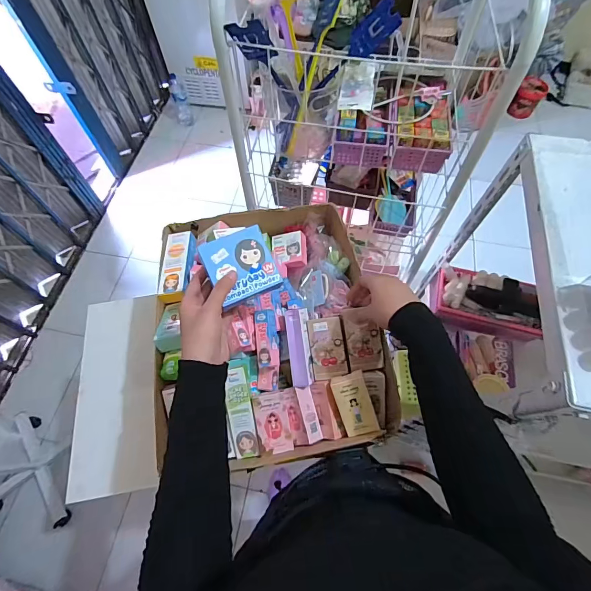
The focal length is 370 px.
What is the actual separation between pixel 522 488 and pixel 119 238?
5.796ft

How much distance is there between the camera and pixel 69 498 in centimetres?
69.9

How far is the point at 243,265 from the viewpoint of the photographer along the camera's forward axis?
46.6cm

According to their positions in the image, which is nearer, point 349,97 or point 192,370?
point 192,370

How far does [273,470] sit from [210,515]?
1.037 m

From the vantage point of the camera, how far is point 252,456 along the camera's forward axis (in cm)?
54.5

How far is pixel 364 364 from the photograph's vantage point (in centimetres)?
55.9

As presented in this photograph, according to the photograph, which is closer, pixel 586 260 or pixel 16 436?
pixel 586 260

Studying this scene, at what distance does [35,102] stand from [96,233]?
1128 millimetres

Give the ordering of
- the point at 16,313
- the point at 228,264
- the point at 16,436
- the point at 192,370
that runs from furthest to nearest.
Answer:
the point at 16,313
the point at 16,436
the point at 228,264
the point at 192,370

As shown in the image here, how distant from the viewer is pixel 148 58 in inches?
74.02

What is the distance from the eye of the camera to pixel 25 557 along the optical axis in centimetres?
121.7

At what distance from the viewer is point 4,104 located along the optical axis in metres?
1.205

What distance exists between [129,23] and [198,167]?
0.745 m

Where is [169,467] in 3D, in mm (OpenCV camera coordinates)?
(-134, 179, 402)

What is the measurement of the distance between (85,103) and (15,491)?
1.484 meters

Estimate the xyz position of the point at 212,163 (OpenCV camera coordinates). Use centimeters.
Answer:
(-46.6, -74.2, 198.1)

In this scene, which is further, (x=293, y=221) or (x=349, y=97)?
(x=349, y=97)

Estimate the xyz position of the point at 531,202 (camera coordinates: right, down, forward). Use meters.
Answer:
(0.332, -0.133, 0.511)

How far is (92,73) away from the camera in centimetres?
156.8

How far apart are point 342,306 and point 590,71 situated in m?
2.409

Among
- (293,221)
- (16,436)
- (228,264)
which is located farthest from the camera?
(16,436)

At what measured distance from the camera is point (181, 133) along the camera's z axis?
1995mm
